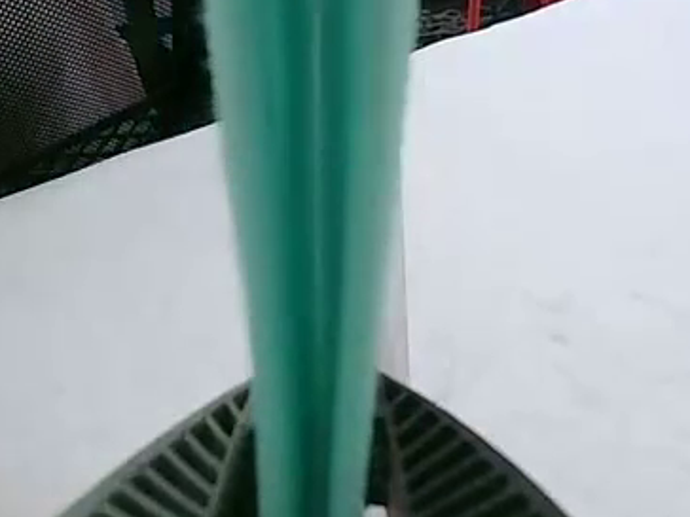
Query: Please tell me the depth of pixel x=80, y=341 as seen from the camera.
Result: 35.6 cm
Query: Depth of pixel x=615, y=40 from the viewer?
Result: 53.9 cm
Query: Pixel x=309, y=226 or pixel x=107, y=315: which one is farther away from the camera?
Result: Pixel x=107, y=315
